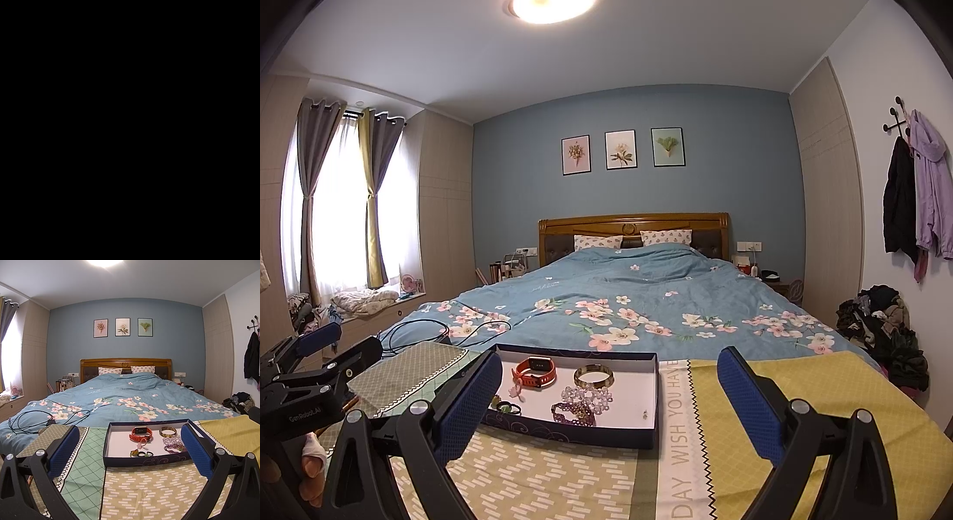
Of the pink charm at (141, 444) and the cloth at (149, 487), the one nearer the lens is the cloth.
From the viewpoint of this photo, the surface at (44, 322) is 7 feet away.
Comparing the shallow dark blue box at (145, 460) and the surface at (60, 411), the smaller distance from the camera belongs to the shallow dark blue box at (145, 460).
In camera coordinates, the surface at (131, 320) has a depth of 8 feet.
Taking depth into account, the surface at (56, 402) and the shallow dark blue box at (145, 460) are 3 feet apart.
